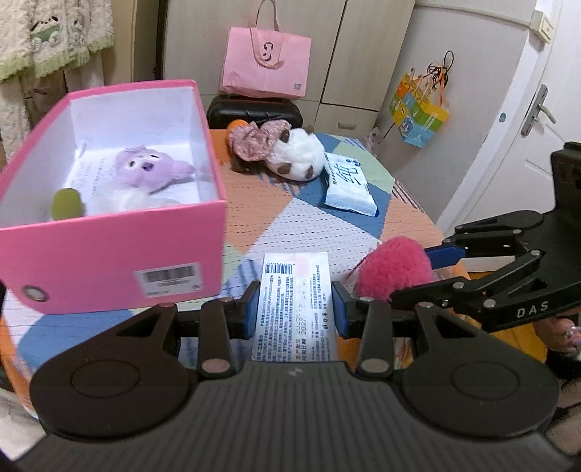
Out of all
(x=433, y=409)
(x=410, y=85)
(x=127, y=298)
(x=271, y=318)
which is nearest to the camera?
(x=433, y=409)

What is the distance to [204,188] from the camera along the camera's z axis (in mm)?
250

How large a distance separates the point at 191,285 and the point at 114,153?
28.1 cm

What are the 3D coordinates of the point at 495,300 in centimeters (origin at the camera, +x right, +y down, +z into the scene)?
(10.9, 4.1, 11.1)

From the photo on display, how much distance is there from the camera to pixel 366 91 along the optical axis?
1152 millimetres

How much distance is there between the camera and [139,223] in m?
0.139

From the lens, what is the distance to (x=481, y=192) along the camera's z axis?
2.747ft

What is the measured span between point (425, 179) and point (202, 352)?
1096mm

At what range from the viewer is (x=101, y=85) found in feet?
2.703

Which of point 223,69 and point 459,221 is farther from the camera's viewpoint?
point 459,221

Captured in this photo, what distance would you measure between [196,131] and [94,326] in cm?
24.2

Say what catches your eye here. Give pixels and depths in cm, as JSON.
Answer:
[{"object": "white tissue pack", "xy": [294, 301], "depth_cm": 13.8}, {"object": "pink box", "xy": [108, 264], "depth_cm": 14.9}, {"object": "desk", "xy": [320, 232], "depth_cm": 31.5}, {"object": "purple plush", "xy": [145, 170], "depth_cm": 27.4}]

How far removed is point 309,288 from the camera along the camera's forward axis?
145 mm

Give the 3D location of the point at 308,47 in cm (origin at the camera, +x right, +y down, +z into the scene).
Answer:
(5.5, -66.0, 85.8)

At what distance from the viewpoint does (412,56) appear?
0.978 m

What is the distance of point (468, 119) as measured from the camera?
739mm

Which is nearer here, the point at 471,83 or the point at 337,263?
the point at 337,263

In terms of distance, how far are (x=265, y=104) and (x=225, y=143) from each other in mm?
588
